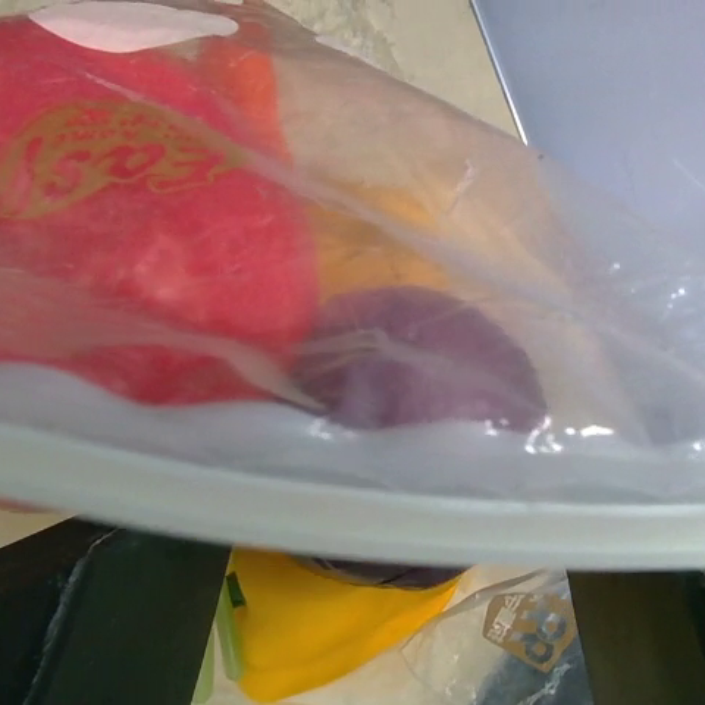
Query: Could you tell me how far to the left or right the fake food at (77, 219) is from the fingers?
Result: The off-center distance of the fake food at (77, 219) from the gripper centerline is 9.1cm to the left.
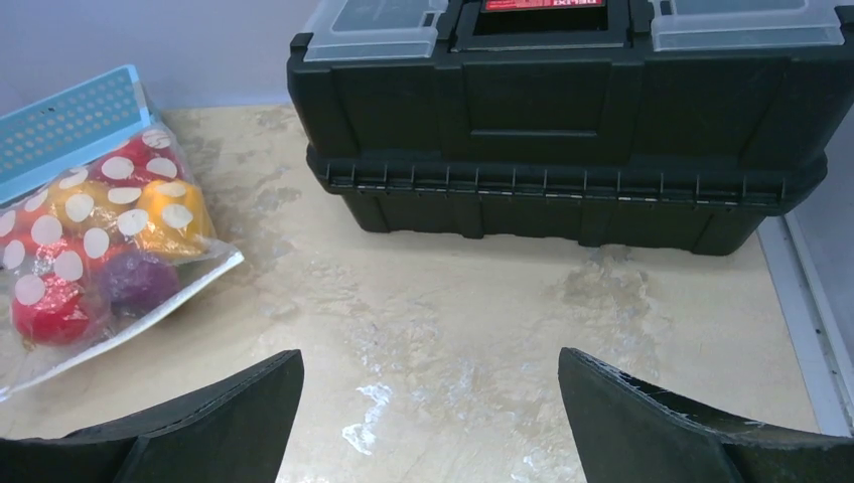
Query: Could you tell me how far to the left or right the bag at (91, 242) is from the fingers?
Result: The off-center distance of the bag at (91, 242) from the gripper centerline is 32.9cm to the left.
